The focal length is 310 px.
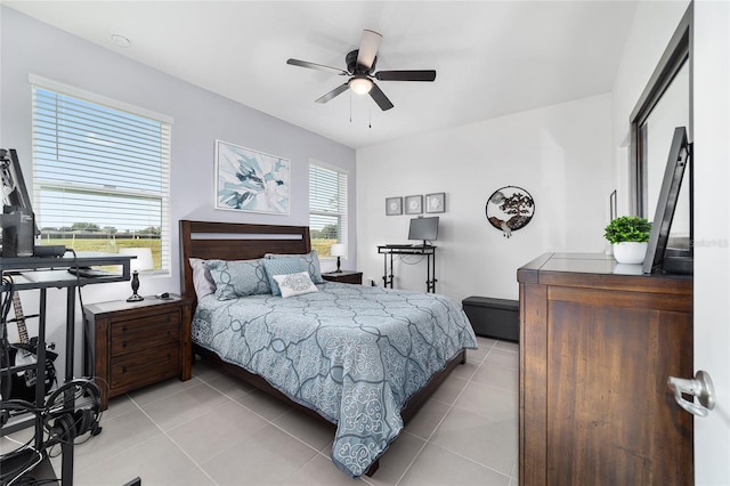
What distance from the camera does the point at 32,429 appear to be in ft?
6.88

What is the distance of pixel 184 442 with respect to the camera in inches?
75.7

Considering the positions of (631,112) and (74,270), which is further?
(631,112)

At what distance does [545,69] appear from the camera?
3.01 metres

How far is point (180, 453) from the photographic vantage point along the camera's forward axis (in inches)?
71.7

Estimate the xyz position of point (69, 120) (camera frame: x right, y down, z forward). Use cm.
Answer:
(-240, -99, 248)

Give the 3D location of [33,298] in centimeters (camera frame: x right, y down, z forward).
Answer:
(-247, 41, 229)

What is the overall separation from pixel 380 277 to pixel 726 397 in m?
4.87

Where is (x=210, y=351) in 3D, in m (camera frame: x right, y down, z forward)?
(-1.45, 1.02, 2.88)

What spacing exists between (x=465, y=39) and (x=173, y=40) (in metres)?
2.43

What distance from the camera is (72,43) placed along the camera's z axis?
8.13 ft

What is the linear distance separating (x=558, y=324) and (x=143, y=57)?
3743mm

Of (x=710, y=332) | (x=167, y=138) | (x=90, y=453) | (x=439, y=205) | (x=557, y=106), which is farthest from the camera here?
(x=439, y=205)

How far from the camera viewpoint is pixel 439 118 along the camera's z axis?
4.21 m

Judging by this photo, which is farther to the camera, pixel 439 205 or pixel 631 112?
pixel 439 205

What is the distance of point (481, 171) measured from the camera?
4.38m

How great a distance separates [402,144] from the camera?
5.12 meters

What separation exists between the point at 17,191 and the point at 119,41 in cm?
205

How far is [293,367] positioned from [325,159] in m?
3.66

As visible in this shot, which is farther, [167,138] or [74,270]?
[167,138]

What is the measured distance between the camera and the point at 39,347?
3.90ft

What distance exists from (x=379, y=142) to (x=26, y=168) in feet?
13.8

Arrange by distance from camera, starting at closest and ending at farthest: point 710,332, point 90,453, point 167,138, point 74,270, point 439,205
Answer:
1. point 710,332
2. point 74,270
3. point 90,453
4. point 167,138
5. point 439,205
